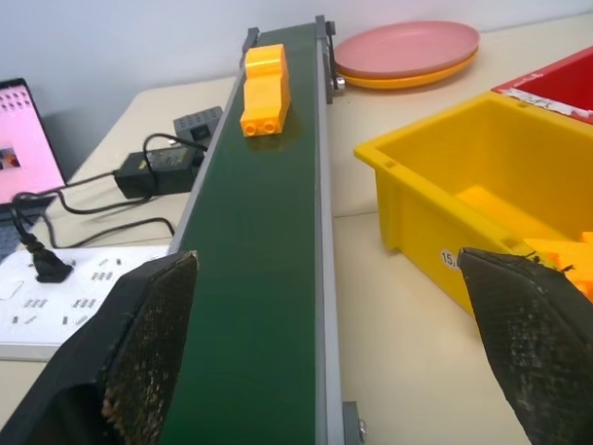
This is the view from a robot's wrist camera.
Which is more close to camera, the conveyor seen at 265,245 or the point at 250,120?

Pretty sure it's the conveyor seen at 265,245.

Is it the case that the point at 0,342 lies farther from the camera than the point at 85,221? Return a boolean.

False

Depth of the point at 420,69 from the viewer?

Approximately 0.455 metres.

Please report the distance between the lens and the point at 335,53.

0.562 metres, roughly.

